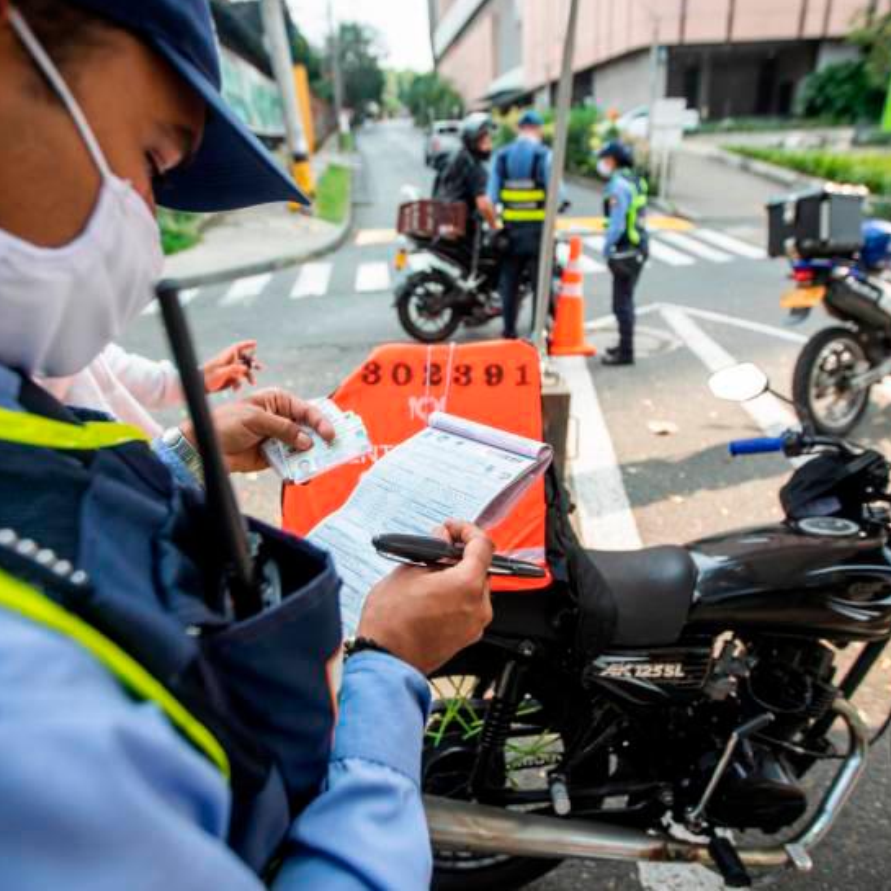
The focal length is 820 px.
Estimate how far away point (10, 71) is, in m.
0.939
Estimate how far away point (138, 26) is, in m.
1.011
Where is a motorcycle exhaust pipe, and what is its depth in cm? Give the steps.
Location: (630, 839)
Edges: (437, 846), (849, 796)
Size in pixels = sqrt((849 - 437)^2 + (846 - 796)^2) = 415 px
Actual size: about 90.4 cm
Distance from the camera = focal length * actual size / size in pixels = 820 * 90.4 / 415 = 178.6 cm
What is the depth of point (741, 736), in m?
1.793
